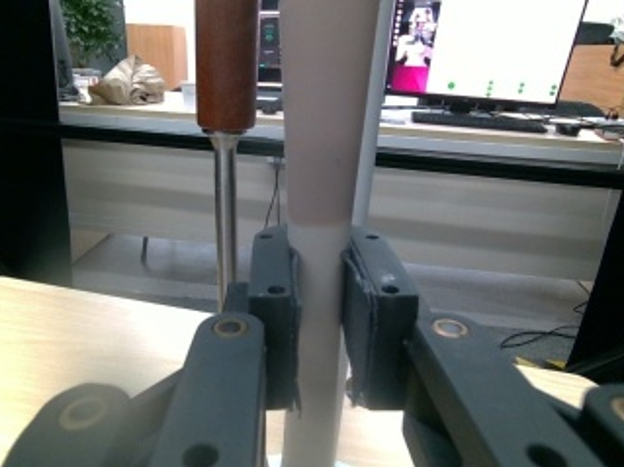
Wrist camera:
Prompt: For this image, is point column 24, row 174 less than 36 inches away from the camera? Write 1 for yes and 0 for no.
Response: 0

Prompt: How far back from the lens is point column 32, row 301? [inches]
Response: 20.9 inches or so.

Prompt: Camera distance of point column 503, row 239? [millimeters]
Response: I'd say 1565 millimeters.

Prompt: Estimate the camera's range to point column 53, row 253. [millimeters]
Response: About 1281 millimeters.

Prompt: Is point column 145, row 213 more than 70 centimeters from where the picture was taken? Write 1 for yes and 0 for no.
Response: 1

